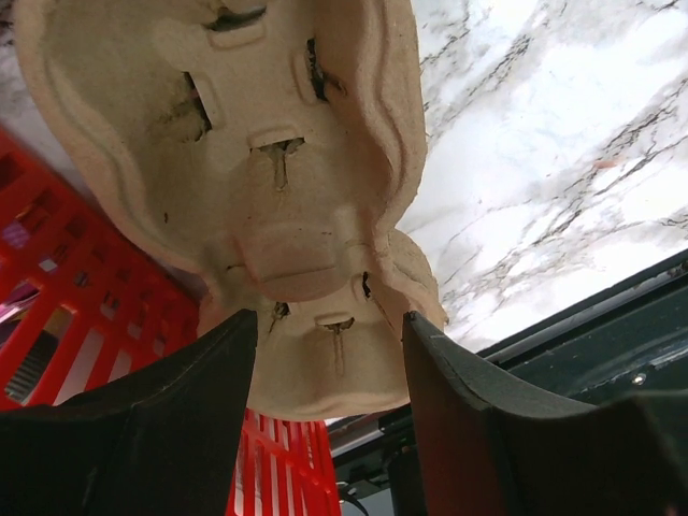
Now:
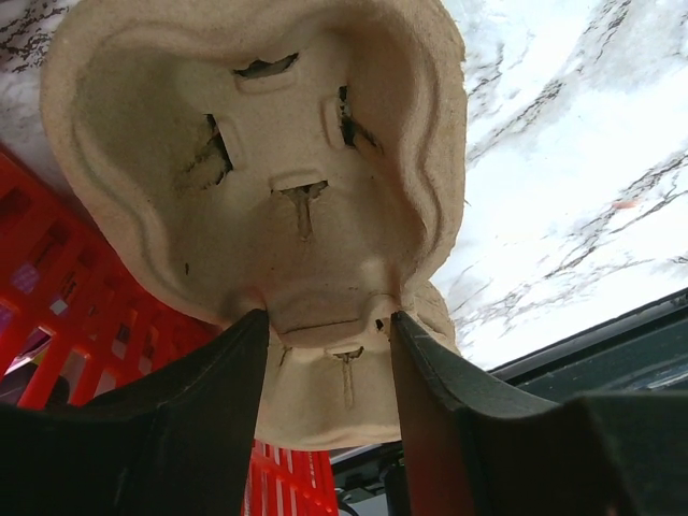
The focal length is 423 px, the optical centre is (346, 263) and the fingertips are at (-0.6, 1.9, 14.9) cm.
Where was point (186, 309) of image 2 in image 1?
[165, 256]
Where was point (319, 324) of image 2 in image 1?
[296, 271]
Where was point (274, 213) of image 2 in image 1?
[252, 169]
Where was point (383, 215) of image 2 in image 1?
[355, 167]
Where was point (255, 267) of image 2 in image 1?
[233, 219]
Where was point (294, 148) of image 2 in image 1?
[268, 105]
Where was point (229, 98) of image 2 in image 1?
[204, 54]
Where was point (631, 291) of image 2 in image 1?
[623, 258]
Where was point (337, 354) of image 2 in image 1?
[327, 325]
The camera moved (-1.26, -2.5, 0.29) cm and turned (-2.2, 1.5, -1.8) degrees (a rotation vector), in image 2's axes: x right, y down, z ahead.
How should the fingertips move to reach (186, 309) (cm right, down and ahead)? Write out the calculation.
Match in image 1: (165, 256)
Lens distortion: small
With the camera's turn undone = (165, 256) rotated by (2.2, -1.5, 1.8) degrees = (152, 234)
Disparity in y = 234 - 309 = -75 px
Pixels from centre = 234 - 263 = -29 px
Depth = (focal length * move down - pixels from centre * move ahead) / disparity = (423 * (-2.5) - (-29) * 0.29) / (-75) = (-1057.5 - (-8.41)) / (-75) = -1049.09 / (-75) = 14.0 cm
Right of the camera = (x - centre x) * depth / focal length = (186 - 346) * 14.0 / 423 = -5.3 cm
Down from the camera = (y - centre y) * depth / focal length = (309 - 263) * 14.0 / 423 = 1.5 cm
Offset = (right, down, depth) - fingertips = (-5.3, 1.5, 14.0) - (-0.6, 1.9, 14.9) = (-4.7, -0.4, -0.9) cm
If I closed now, would that point be between the fingertips? maybe
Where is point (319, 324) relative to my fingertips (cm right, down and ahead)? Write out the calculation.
Match in image 1: (296, 271)
Lens distortion: small
With the camera's turn undone = (296, 271) rotated by (2.2, -1.5, 1.8) degrees = (285, 253)
Disparity in y = 253 - 324 = -71 px
Pixels from centre = 253 - 263 = -10 px
Depth = (focal length * move down - pixels from centre * move ahead) / disparity = (423 * (-2.5) - (-10) * 0.29) / (-71) = (-1057.5 - (-2.9)) / (-71) = -1054.6 / (-71) = 14.9 cm
Right of the camera = (x - centre x) * depth / focal length = (319 - 346) * 14.9 / 423 = -1.0 cm
Down from the camera = (y - centre y) * depth / focal length = (324 - 263) * 14.9 / 423 = 2.1 cm
Offset = (right, down, depth) - fingertips = (-1.0, 2.1, 14.9) - (-0.6, 1.9, 14.9) = (-0.4, 0.2, 0.0) cm
If I closed now, would that point be between the fingertips? yes
